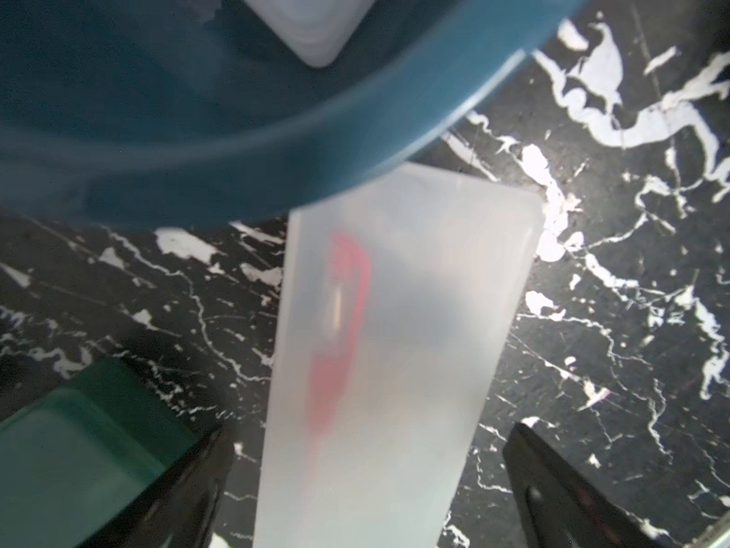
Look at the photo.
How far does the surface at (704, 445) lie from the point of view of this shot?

Approximately 14.3 cm.

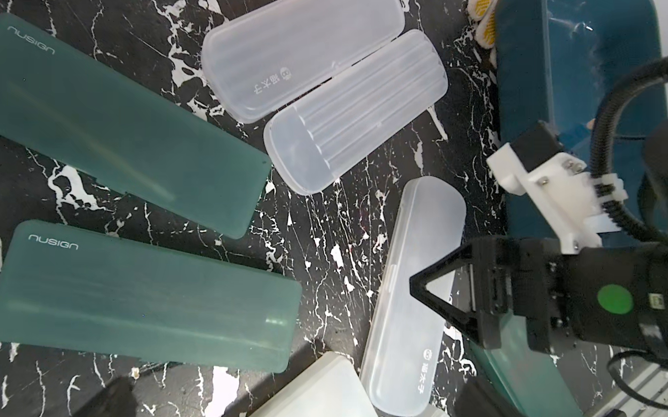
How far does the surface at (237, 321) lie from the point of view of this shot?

Approximately 24.2 cm.

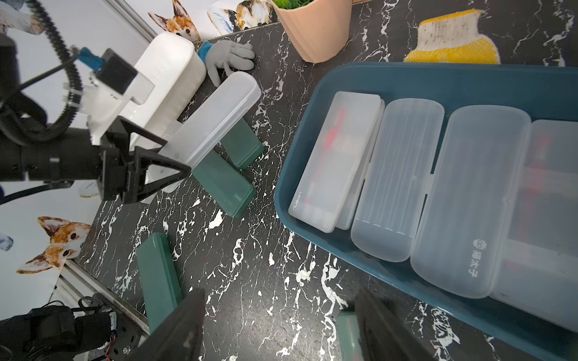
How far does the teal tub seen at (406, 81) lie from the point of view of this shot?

Approximately 28.4 cm.

